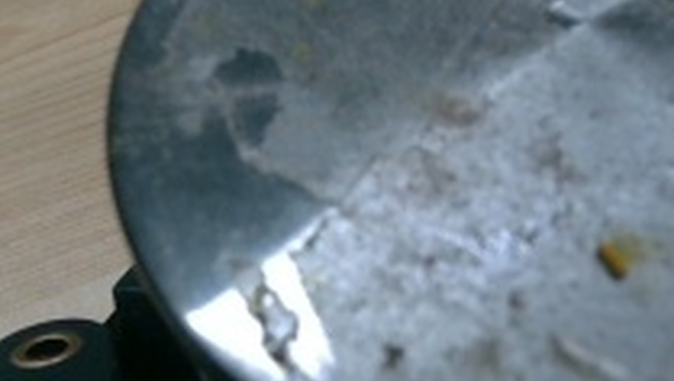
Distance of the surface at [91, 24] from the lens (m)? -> Approximately 0.216 metres.
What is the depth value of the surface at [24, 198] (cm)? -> Approximately 17.9 centimetres.
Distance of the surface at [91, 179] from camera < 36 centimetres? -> Yes.
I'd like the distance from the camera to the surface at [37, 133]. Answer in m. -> Approximately 0.192 metres.
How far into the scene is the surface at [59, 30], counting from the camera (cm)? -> Approximately 21.6 centimetres.
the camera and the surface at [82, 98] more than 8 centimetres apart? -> Yes.
